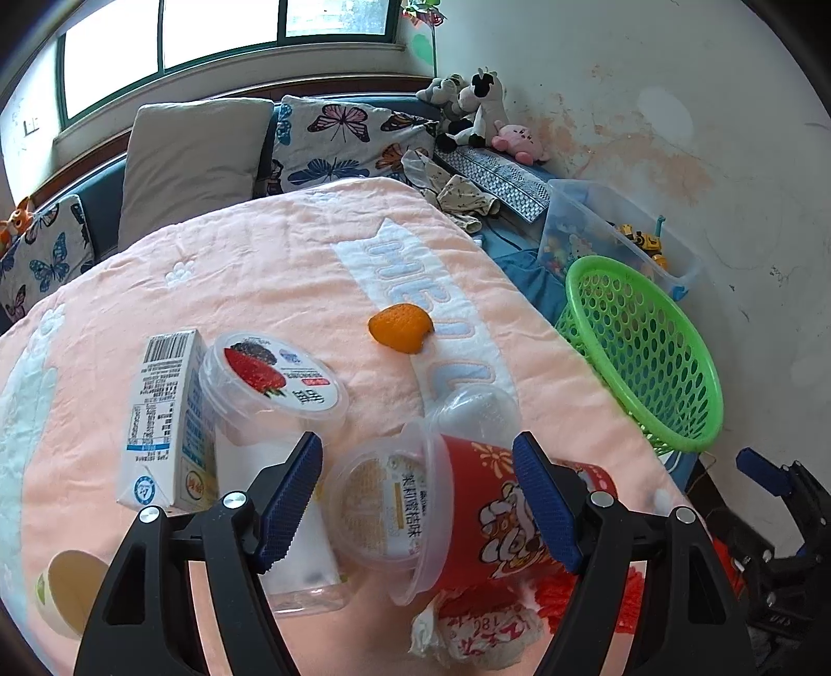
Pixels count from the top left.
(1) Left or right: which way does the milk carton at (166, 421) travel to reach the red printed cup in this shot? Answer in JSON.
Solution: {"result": "right"}
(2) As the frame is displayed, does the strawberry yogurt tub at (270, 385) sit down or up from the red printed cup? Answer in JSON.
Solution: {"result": "up"}
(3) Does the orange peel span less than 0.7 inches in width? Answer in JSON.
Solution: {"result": false}
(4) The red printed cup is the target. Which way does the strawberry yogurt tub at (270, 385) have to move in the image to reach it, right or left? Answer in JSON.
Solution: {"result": "right"}
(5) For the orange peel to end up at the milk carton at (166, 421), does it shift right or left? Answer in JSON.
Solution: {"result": "left"}
